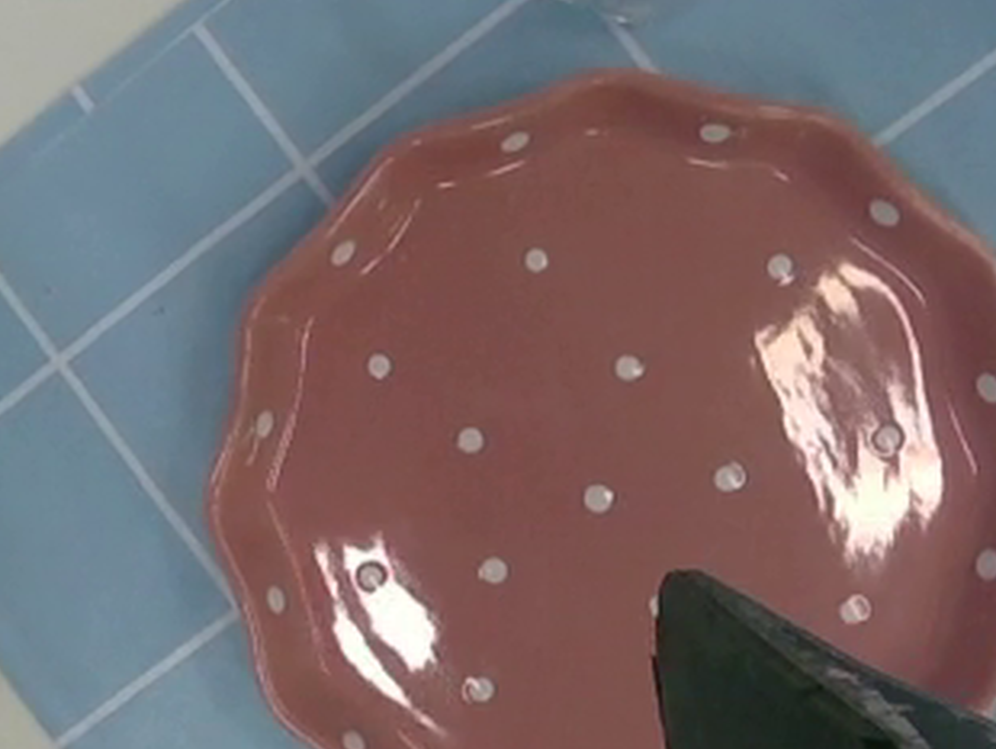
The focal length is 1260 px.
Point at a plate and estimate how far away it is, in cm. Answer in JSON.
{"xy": [631, 326], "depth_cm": 30.5}
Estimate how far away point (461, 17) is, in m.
0.314
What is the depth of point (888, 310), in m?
0.297
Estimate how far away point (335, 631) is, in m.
0.318
